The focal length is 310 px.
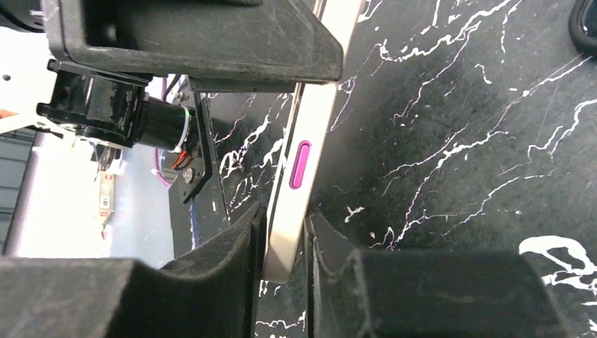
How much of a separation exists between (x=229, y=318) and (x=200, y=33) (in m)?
0.085

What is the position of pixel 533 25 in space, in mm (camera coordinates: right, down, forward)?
(106, -66, 136)

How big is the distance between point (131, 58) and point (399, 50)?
0.510 ft

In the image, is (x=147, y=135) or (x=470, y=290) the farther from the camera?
(x=147, y=135)

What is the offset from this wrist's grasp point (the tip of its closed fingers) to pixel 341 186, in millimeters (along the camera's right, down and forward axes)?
(36, -8, 53)

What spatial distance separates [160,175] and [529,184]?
46.2cm

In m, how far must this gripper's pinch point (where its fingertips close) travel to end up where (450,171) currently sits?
0.085

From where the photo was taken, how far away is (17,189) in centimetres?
194.0

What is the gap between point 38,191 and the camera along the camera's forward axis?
185.0cm

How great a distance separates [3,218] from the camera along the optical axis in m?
1.808

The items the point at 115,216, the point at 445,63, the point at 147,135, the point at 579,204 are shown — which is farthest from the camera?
the point at 115,216

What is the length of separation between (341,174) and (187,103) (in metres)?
0.318

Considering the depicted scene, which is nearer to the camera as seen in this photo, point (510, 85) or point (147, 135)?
point (510, 85)

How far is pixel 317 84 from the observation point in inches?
4.34

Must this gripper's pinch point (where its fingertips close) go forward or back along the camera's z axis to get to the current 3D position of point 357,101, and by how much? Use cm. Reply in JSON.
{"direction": "forward", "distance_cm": 5.6}

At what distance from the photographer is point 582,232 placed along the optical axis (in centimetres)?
11.2

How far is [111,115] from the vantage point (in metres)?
0.321

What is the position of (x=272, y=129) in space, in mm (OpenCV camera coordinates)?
(-24, -38, 272)

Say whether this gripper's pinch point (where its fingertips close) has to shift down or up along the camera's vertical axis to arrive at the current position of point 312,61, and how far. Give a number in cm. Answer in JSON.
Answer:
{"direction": "up", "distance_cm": 5.5}

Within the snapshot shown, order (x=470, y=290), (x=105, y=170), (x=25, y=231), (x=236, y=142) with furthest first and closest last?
(x=25, y=231), (x=105, y=170), (x=236, y=142), (x=470, y=290)

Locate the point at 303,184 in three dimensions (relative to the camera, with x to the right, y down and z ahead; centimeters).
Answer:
(0.2, 0.5, 11.6)

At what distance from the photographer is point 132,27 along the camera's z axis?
94 millimetres

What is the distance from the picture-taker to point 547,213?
0.120 meters

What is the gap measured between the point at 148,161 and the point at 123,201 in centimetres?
14.4

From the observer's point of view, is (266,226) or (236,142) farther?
(236,142)

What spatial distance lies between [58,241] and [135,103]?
5.763ft

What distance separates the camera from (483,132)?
0.470 ft
